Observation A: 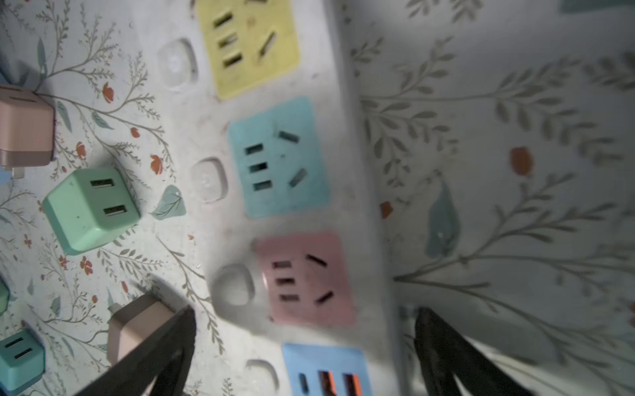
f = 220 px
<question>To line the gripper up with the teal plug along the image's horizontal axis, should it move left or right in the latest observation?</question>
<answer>left</answer>
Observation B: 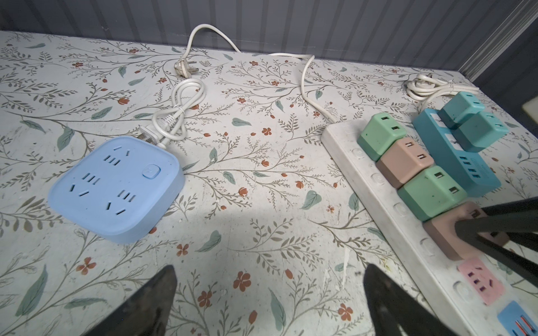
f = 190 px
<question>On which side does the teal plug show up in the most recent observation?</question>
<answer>right</answer>
